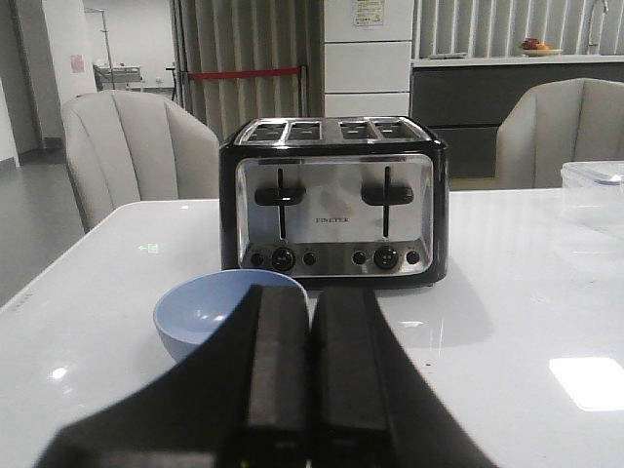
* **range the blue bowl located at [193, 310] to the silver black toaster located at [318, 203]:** 172 mm
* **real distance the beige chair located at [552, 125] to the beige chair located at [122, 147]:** 1453 mm
